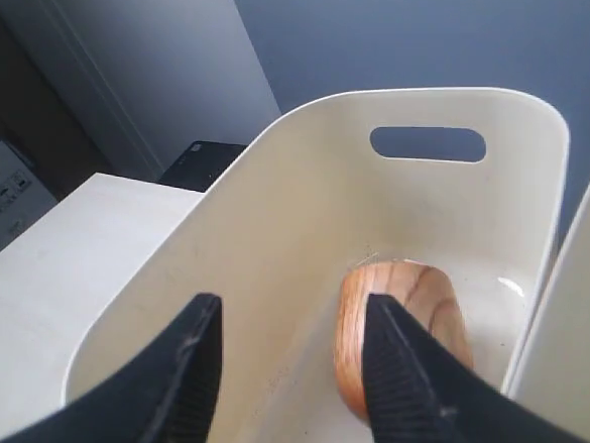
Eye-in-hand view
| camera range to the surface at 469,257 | 36.4 centimetres |
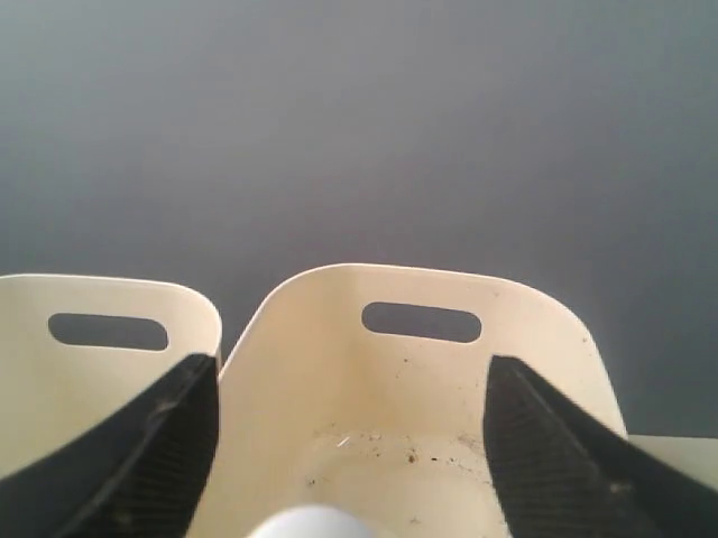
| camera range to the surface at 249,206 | 66.4 centimetres |
